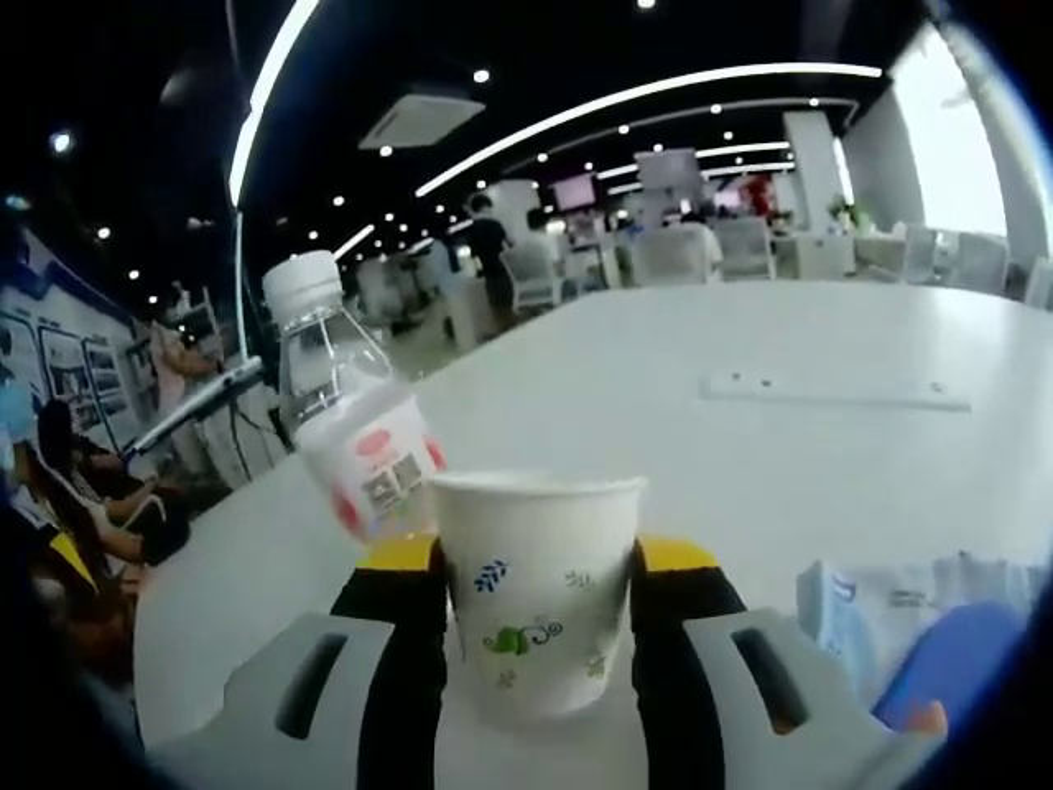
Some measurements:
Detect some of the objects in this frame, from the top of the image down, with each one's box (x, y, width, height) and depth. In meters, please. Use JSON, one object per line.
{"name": "ceiling air conditioner", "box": [359, 92, 126, 58], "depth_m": 2.334}
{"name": "display screen", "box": [635, 148, 66, 45], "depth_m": 2.453}
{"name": "display screen", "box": [553, 174, 43, 38], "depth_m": 2.938}
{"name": "display screen", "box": [712, 189, 32, 22], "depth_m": 4.156}
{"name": "white office chair", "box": [714, 217, 63, 63], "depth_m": 2.193}
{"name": "white office chair", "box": [632, 225, 79, 61], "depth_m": 2.087}
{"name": "white office chair", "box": [502, 245, 61, 68], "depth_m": 2.775}
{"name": "clear plastic bottle", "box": [263, 250, 181, 291], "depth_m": 0.111}

